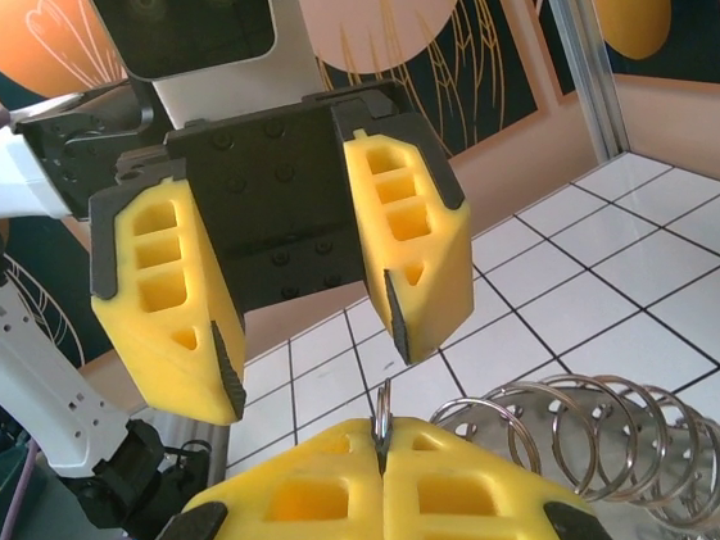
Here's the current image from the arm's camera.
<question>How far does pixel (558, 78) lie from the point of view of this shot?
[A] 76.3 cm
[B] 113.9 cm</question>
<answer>[A] 76.3 cm</answer>
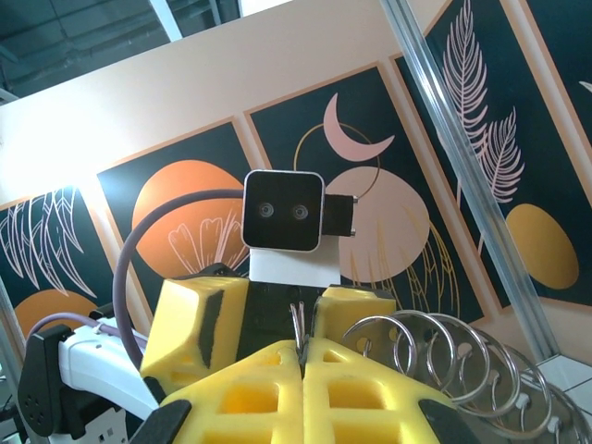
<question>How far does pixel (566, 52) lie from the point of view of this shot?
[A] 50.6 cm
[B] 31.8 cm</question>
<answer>[A] 50.6 cm</answer>
